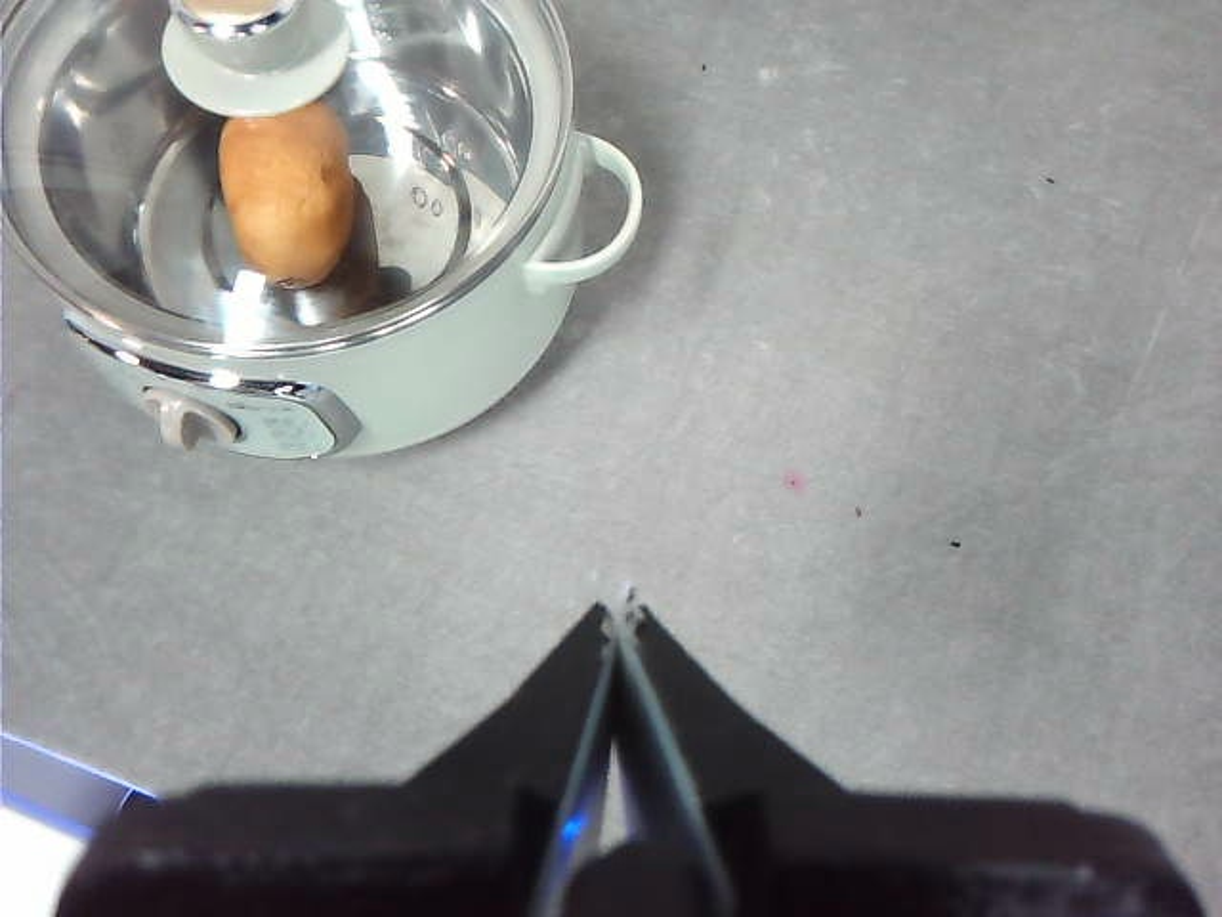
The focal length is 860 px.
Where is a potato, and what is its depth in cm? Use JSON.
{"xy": [287, 180], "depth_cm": 38.0}
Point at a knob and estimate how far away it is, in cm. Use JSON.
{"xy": [184, 419], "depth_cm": 35.4}
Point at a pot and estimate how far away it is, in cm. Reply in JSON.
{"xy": [447, 295], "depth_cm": 33.6}
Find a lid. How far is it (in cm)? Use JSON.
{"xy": [451, 90], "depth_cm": 44.6}
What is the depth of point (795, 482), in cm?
46.5
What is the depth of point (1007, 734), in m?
0.430
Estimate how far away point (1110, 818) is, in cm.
5.8
